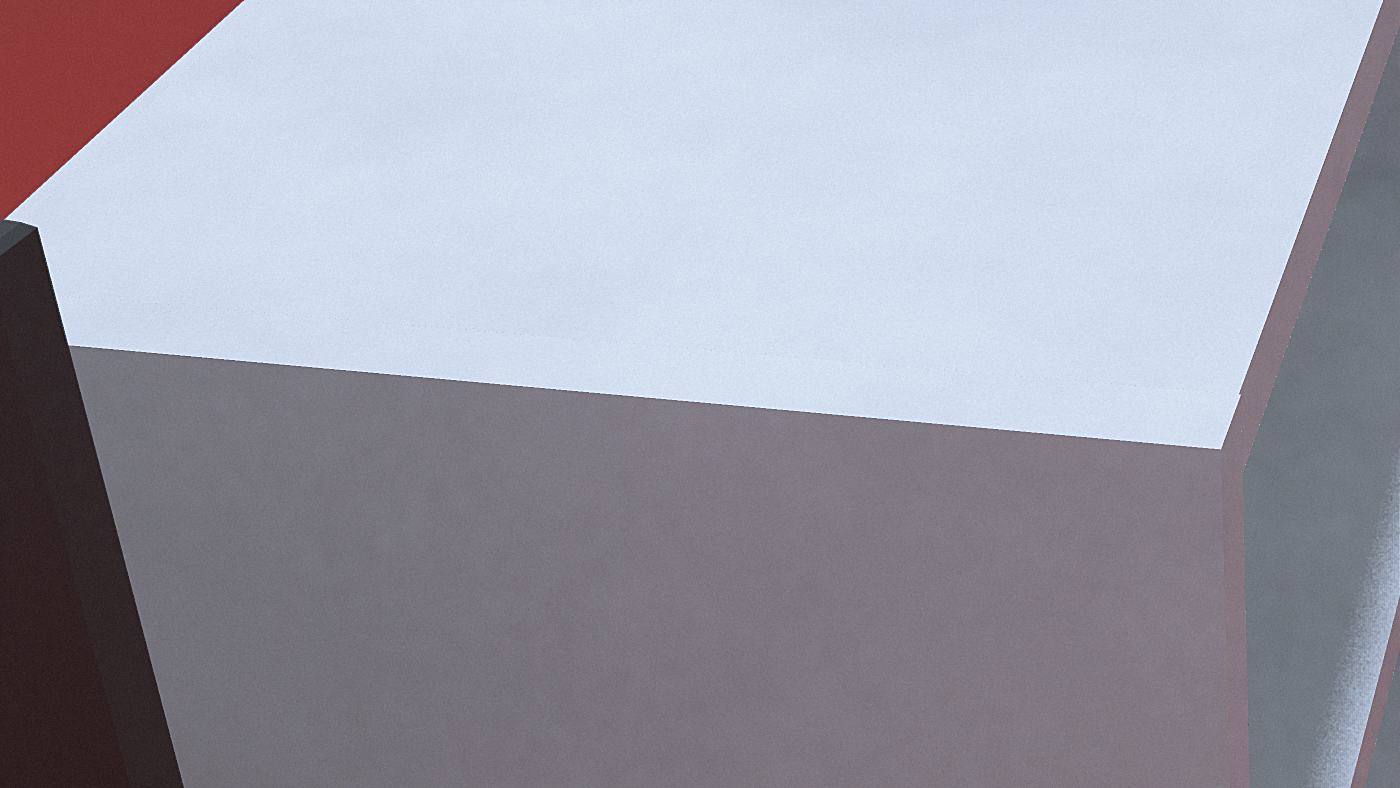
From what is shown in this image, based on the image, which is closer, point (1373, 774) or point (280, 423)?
point (280, 423)

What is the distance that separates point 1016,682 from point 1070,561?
26 mm

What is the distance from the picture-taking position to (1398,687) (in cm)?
88.7

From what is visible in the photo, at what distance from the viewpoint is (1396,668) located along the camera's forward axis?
0.895 m

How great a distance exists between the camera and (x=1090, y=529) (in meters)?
0.445

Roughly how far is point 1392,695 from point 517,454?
47.9cm

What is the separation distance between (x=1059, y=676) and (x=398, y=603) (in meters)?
0.115

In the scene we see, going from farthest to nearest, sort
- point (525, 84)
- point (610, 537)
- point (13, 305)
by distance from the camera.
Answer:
point (525, 84) → point (610, 537) → point (13, 305)

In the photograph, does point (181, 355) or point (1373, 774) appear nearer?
point (181, 355)

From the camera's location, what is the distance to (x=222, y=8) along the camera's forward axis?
1479mm

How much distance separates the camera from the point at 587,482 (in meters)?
0.474

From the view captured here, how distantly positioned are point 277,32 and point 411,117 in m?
0.056

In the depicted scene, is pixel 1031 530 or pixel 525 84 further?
pixel 525 84

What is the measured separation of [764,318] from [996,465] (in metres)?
0.053

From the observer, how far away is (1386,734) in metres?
0.869

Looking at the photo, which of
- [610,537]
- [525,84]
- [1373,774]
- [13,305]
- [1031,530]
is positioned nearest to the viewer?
[13,305]

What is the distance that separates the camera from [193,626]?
1.714ft

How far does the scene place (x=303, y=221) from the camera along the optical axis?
20.75 inches

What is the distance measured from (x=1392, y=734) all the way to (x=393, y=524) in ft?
1.511

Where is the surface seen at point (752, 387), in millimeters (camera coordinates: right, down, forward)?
(8, -1, 460)

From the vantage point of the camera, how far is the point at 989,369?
1.499ft

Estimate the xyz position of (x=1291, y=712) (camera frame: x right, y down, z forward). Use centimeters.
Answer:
(12.6, 6.8, 63.0)

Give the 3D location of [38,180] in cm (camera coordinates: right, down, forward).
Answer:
(-29.9, -9.6, 133.2)
